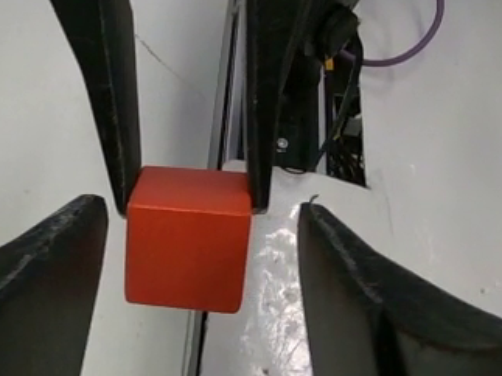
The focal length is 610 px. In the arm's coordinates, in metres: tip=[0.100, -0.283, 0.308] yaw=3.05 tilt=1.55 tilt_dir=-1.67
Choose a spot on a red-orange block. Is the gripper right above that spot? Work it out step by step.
Red-orange block: pixel (188, 213)
Going straight down, the gripper lands at: (197, 213)
Error right in the image ≈ -0.002 m
Error up in the image ≈ 0.000 m
Image right, in the arm's axes = (cos(yaw), sin(yaw)) = (cos(3.05), sin(3.05)) = (-0.996, 0.091)
Image up, in the arm's axes = (-sin(yaw), cos(yaw)) = (-0.091, -0.996)
Move = error right · image right + error up · image up = -0.002 · (-0.996, 0.091) + 0.000 · (-0.091, -0.996) = (0.002, 0.000) m
Target = tip + move = (0.100, -0.283) + (0.002, 0.000) = (0.102, -0.283) m
Length of the move = √(0.002² + 0.000²) = 0.002 m
Lined up (within 0.02 m)? 0.002 < 0.02, so yes
